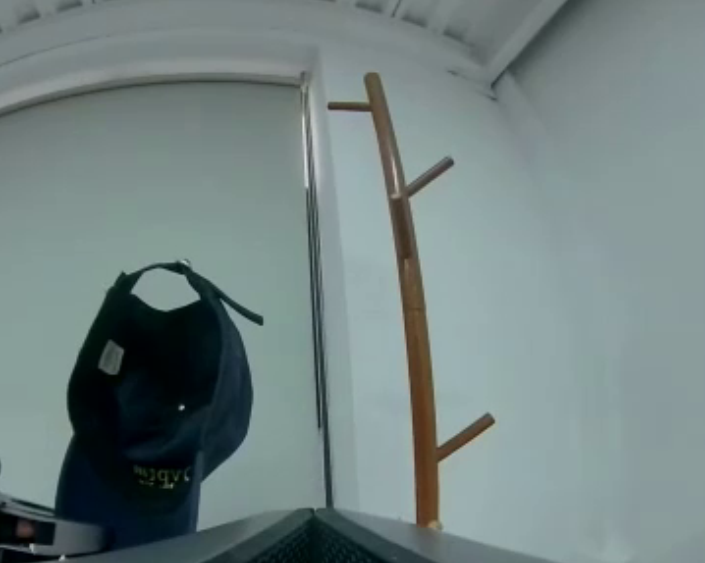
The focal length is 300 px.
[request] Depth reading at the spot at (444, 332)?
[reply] 80.9cm
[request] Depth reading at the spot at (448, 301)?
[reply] 84.4cm
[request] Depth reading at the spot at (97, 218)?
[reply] 79.9cm
